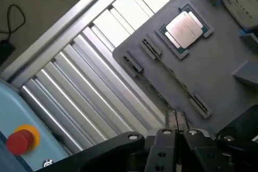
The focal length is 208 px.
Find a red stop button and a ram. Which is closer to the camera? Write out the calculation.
Red stop button: pixel (19, 139), depth ≈ 26.4 cm
Ram: pixel (173, 74), depth ≈ 30.4 cm
Comparison: 26.4 < 30.4
Answer: red stop button
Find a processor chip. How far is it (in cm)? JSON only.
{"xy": [184, 30], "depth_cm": 29.3}
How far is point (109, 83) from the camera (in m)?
0.323
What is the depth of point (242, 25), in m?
0.293
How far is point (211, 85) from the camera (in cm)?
30.9
